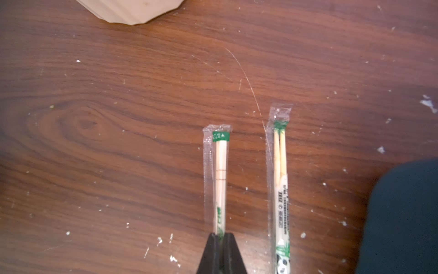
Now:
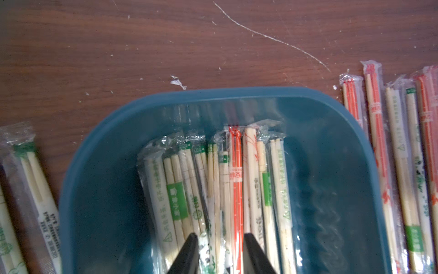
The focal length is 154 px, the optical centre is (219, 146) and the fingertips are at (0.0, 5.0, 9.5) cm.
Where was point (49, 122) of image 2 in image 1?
[297, 109]
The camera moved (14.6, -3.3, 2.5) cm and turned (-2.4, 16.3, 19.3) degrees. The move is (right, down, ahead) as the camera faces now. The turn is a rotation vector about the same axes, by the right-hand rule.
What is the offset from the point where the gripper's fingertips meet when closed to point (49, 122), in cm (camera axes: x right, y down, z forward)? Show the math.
Match in image 1: (297, 109)
Lens distortion: small
Corrected for the turn = (297, 109) rotated by (2.4, -16.3, -19.3) degrees = (233, 90)
Shift in x = 233 − 49 = 184 px
Pixels from centre = 233 − 219 = 14 px
Depth = (focal length × move right − pixels from centre × move ahead) / shift = (154 × 14.6 − 14 × 2.5) / 184 = (2248.4 − 35) / 184 = 2213.4 / 184 = 12.0 cm
Right of the camera = (x − centre x) × depth / focal length = (49 − 219) × 12.0 / 154 = -13.2 cm
Down from the camera = (y − centre y) × depth / focal length = (122 − 146) × 12.0 / 154 = -1.9 cm
Offset = (right, down, depth) − fingertips = (-13.2, -1.9, 12.0) − (0.0, 5.0, 9.5) = (-13.2, -6.9, 2.5) cm
Between the fingers? no
